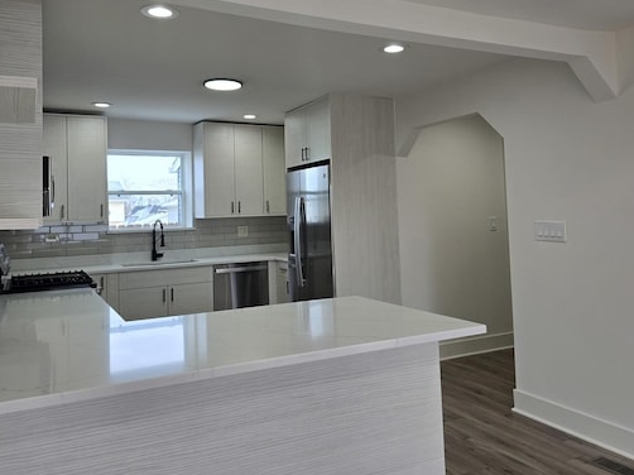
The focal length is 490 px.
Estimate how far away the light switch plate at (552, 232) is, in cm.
311.7
